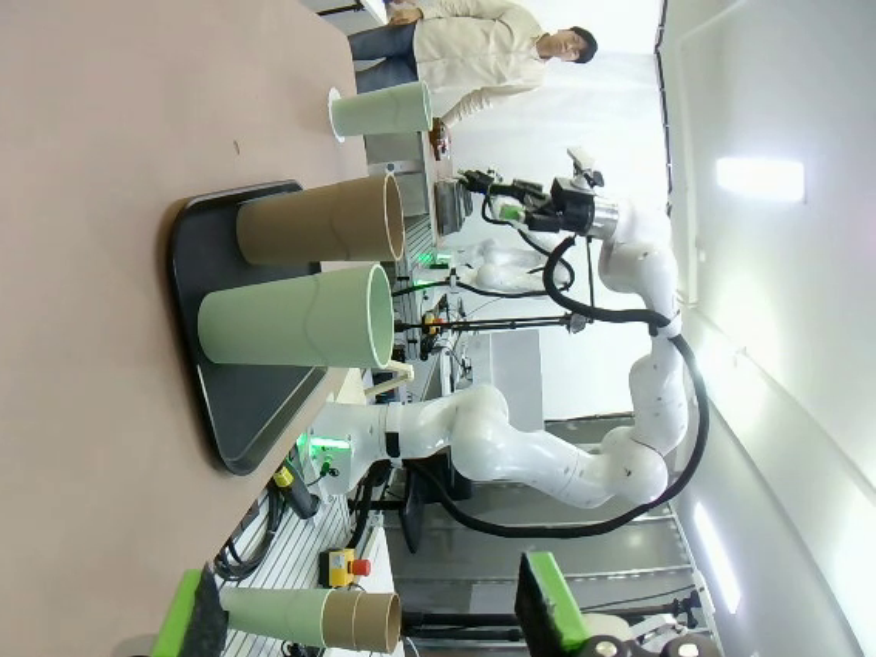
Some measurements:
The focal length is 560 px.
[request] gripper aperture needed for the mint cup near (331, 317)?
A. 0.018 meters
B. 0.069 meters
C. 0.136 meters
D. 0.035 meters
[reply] B. 0.069 meters
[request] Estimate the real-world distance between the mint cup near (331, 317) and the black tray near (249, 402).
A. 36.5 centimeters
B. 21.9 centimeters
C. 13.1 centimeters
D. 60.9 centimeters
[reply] B. 21.9 centimeters
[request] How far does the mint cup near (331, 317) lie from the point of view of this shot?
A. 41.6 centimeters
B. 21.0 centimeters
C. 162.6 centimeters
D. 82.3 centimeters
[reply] A. 41.6 centimeters
